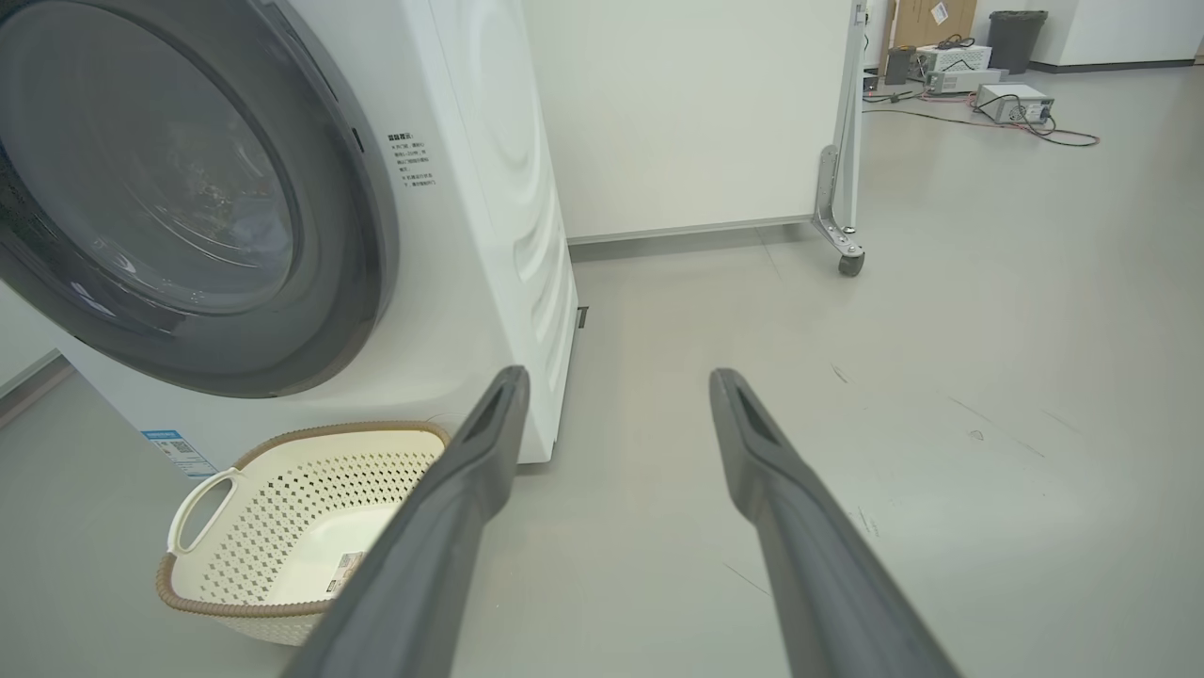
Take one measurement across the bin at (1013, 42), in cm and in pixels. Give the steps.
Actual size ≈ 23.8 cm
Edges: (988, 42), (1035, 42)
Size in the image = 1035 - 988 = 47 px
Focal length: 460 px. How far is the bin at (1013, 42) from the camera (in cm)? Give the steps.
Depth = focal length × actual size / size in the image = 460 × 23.8 / 47 = 232.9 cm
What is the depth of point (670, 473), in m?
0.637
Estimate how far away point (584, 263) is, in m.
1.192
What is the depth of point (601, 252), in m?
1.225
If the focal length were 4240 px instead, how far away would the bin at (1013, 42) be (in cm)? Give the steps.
Depth = focal length × actual size / size in the image = 4240 × 23.8 / 47 = 2147.1 cm
